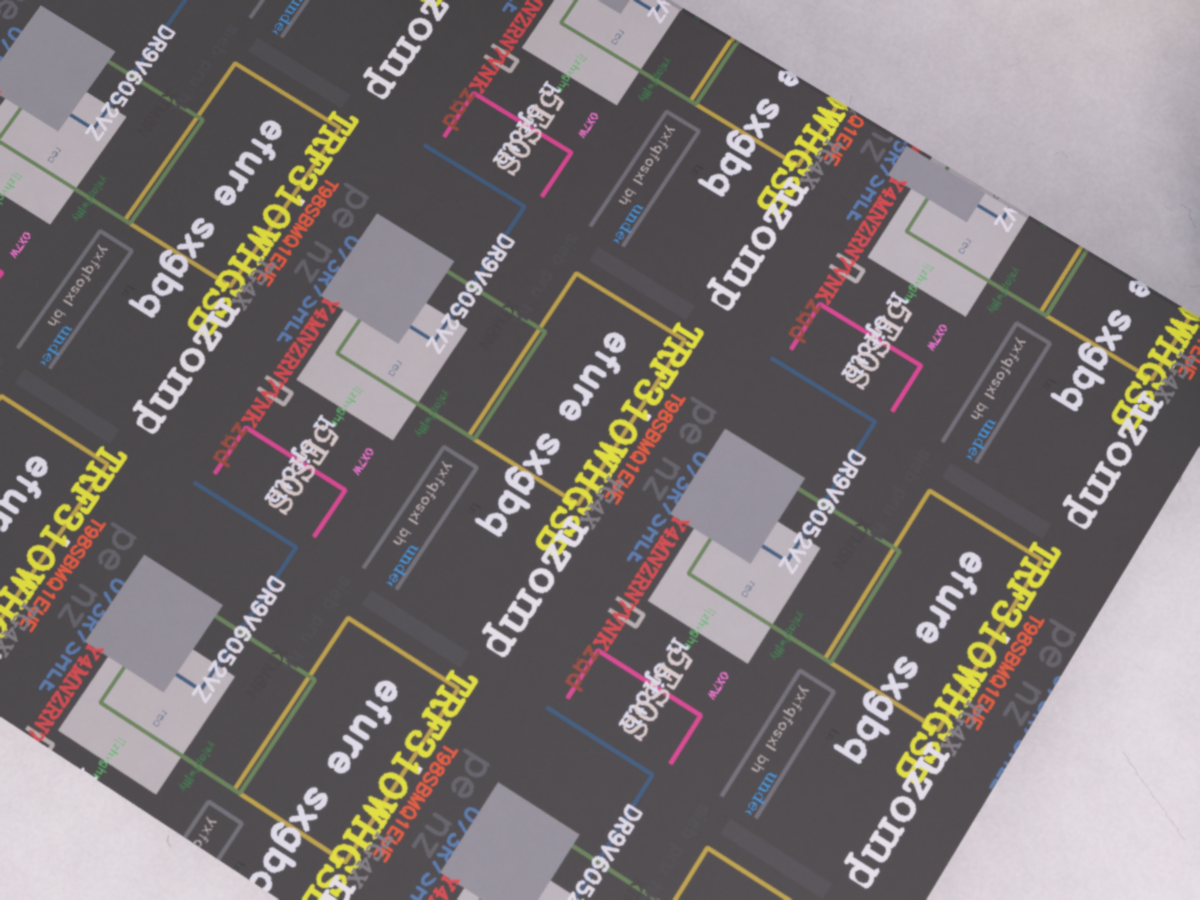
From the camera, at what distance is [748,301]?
1.378 ft

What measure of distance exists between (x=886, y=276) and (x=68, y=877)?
0.543 ft

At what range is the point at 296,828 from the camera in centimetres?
40.2

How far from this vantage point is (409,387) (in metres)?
0.417

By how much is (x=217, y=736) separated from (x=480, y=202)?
0.095m

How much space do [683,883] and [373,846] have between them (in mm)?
48

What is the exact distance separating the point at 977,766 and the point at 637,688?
54 millimetres

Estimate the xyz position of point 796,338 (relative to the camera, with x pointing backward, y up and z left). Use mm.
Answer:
(-419, 18, -31)

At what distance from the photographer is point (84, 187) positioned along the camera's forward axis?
1.390ft

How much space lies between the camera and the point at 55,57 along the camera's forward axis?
428 millimetres

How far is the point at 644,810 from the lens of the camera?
40.3 cm

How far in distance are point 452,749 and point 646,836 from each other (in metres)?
0.033

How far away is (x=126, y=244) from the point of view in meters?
0.422

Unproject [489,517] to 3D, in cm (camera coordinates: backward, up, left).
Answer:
(-41.3, -1.1, 1.7)

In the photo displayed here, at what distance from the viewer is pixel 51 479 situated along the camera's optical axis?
41.4 cm

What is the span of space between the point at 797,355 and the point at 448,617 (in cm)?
7.0

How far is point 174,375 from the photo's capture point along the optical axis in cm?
41.7

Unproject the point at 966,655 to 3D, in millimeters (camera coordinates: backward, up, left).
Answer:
(-408, -32, -57)
